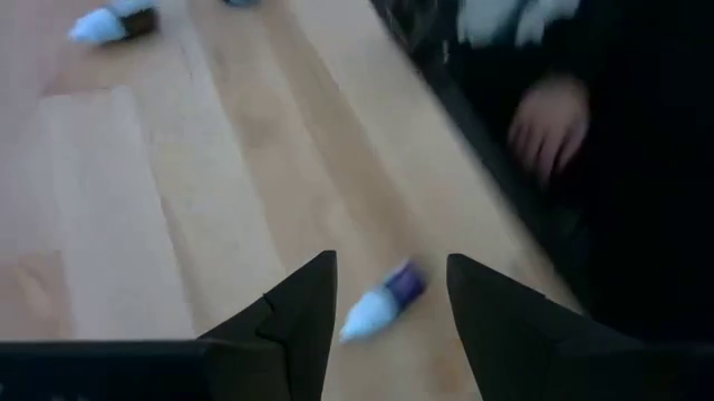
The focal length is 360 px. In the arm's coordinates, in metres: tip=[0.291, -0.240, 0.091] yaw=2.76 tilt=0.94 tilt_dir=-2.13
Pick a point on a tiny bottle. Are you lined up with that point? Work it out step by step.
Tiny bottle: at (380, 301)
Where the gripper would land if it went straight down: (347, 322)
Gap right in the picture ≈ 0.013 m
Gap up in the picture ≈ 0.010 m
Picture right, in the arm's axes = (cos(yaw), sin(yaw)) = (cos(2.76), sin(2.76)) = (-0.928, 0.372)
Picture up, in the arm's axes = (-sin(yaw), cos(yaw)) = (-0.372, -0.928)
Move = gap right × picture right + gap up × picture up = 0.013 × (-0.928, 0.372) + 0.010 × (-0.372, -0.928) = (-0.016, -0.004) m
New position = tip + move = (0.291, -0.240) + (-0.016, -0.004) = (0.275, -0.244) m
Length of the move = √((-0.016)² + (-0.004)²) = 0.016 m
Lined up (within 0.02 m)? 0.016 < 0.02, so yes
